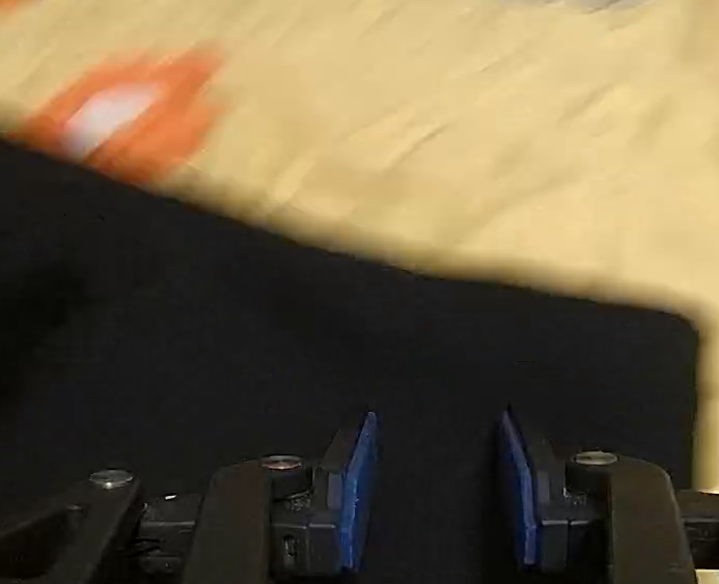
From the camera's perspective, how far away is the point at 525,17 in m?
0.347

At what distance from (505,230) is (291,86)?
0.127 meters

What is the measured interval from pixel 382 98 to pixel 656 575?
0.851 ft

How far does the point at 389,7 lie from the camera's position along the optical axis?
14.41 inches

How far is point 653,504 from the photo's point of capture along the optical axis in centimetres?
8.4

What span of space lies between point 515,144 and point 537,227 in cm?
4.7

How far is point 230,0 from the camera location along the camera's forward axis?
39.1 centimetres

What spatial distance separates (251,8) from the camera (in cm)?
38.1

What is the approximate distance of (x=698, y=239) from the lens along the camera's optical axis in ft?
0.753

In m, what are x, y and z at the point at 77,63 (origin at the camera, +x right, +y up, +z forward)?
(-0.143, 0.111, 0.358)

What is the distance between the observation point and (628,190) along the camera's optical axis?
0.250 meters

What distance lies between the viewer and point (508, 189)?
257 millimetres

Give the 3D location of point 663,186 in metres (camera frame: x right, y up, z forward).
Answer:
(0.104, 0.036, 0.250)

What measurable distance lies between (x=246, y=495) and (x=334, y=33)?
0.296 m

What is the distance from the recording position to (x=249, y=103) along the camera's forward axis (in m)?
0.312

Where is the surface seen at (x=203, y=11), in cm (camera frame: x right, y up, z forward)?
(-8.5, 14.6, 38.6)
